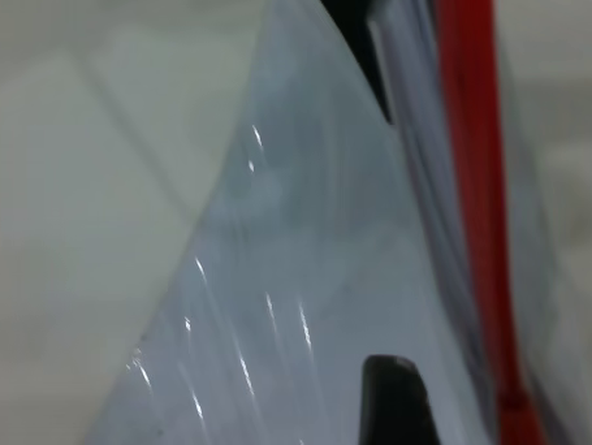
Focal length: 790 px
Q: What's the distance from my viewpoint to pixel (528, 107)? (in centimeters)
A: 29.2
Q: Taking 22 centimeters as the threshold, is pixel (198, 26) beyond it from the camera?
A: yep
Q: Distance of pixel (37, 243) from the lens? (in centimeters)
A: 31.5
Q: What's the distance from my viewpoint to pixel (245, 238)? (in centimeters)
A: 29.7
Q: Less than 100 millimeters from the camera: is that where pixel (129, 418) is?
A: nope
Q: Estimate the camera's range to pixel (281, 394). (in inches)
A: 10.8
